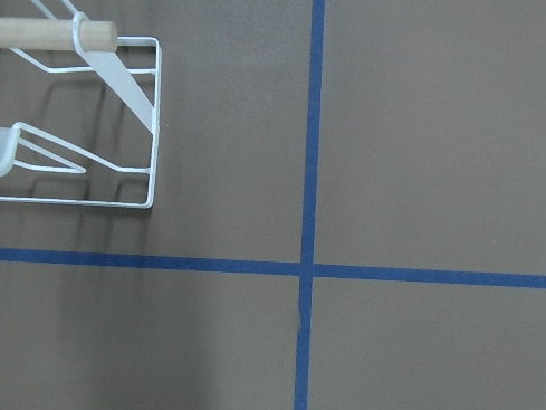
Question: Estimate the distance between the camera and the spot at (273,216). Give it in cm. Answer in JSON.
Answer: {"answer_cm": 40}

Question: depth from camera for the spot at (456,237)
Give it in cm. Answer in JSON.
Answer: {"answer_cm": 40}

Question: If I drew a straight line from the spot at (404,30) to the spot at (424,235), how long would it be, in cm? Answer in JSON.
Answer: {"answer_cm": 16}

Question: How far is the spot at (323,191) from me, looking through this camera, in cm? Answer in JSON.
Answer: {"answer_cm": 40}

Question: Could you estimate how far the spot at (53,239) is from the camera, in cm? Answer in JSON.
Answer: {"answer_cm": 39}

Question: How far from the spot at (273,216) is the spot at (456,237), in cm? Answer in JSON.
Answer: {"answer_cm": 14}

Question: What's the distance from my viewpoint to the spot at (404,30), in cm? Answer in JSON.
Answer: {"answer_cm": 42}

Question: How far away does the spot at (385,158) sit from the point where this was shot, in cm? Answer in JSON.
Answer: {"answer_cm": 41}

